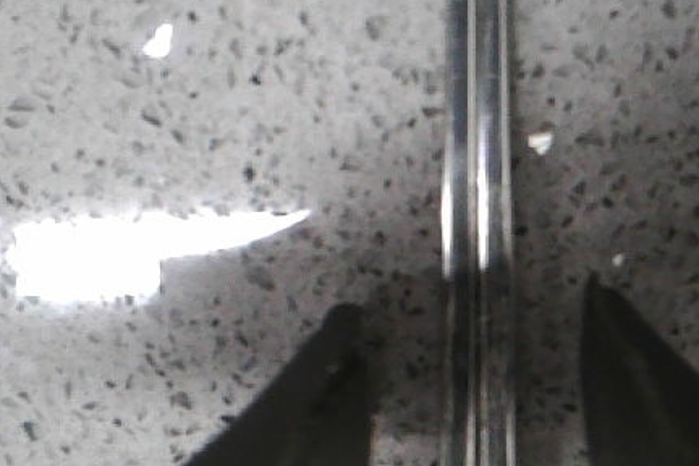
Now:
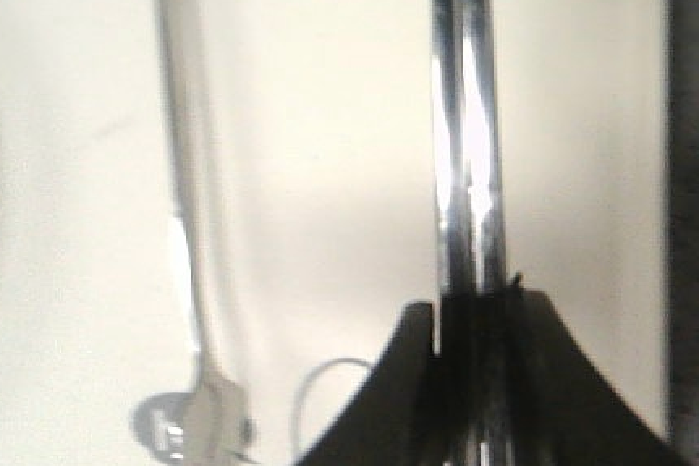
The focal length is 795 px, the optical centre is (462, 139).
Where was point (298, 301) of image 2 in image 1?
out of view
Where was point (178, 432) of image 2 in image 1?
out of view
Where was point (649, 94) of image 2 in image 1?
out of view
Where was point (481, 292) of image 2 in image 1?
moved
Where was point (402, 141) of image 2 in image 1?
out of view
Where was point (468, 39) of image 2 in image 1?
moved
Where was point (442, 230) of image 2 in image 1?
moved
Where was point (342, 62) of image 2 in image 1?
out of view
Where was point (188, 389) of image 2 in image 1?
out of view
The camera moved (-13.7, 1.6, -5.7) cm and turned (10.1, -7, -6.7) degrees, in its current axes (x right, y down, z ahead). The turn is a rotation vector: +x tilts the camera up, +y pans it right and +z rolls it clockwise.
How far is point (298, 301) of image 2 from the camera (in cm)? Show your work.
Same point in image 1: out of view, so can't triangulate
Depth ≈ 19.8 cm
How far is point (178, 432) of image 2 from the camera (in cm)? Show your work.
Same point in image 1: out of view, so can't triangulate
Depth ≈ 20.0 cm
